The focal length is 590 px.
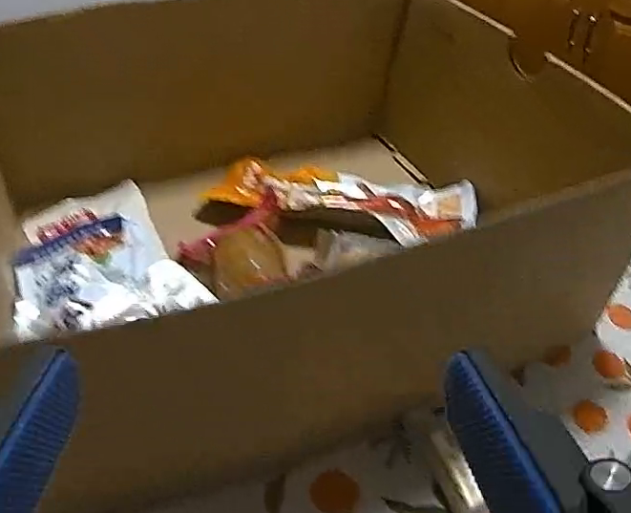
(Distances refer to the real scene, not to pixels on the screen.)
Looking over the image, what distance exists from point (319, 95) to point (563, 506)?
1.164 feet

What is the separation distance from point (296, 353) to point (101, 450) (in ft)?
0.227

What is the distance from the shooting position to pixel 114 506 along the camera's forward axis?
0.202 metres

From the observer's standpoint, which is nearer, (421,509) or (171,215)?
(421,509)

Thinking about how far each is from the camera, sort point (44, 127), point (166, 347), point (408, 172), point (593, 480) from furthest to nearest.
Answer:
1. point (408, 172)
2. point (44, 127)
3. point (166, 347)
4. point (593, 480)

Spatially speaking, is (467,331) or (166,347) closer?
(166,347)

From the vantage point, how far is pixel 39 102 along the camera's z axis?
30.8cm

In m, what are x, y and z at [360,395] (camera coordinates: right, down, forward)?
(0.017, 0.052, 0.214)

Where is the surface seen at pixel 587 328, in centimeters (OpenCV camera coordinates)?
(14.9, 4.2, 29.6)

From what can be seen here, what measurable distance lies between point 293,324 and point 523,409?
80 millimetres

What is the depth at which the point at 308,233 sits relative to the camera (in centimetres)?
33.9

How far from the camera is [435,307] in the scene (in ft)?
0.632

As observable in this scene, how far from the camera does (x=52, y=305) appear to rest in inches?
9.94

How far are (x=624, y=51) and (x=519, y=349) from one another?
1300mm

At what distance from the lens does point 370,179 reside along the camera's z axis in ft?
1.295

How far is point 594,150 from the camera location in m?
0.269

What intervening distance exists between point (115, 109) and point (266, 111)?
4.03 inches

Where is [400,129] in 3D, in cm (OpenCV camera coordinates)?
(6.2, -9.0, 41.1)

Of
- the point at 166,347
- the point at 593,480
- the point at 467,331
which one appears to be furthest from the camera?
the point at 467,331

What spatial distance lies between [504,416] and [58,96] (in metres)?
0.309

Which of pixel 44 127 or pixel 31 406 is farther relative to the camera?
pixel 44 127

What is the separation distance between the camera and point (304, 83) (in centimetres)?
38.3

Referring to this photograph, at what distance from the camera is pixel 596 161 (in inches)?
10.60
